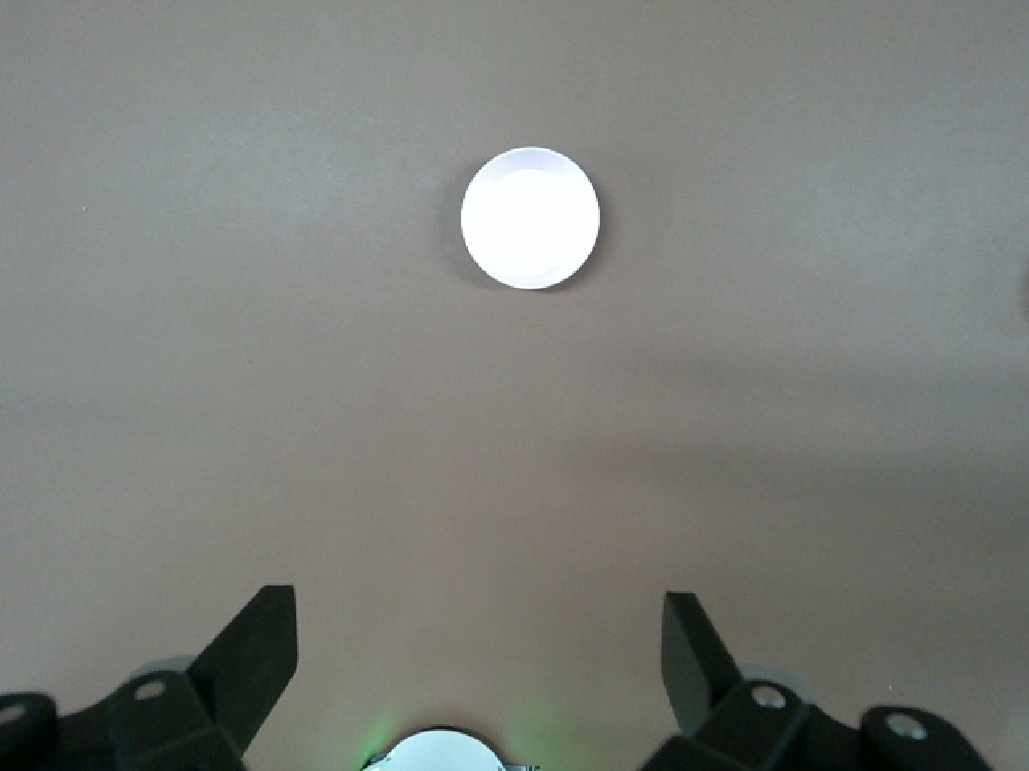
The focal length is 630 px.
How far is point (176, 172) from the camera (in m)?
0.580
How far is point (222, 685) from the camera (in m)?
0.117
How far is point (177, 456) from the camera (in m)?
0.637
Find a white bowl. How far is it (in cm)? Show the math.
Pixel: (531, 212)
Edges: (530, 146), (530, 288)
Size in pixels = 288 - 146 = 142 px
Real size ≈ 12.5 cm
Depth = focal length × real size / size in pixels = 630 × 12.5 / 142 = 55.5 cm
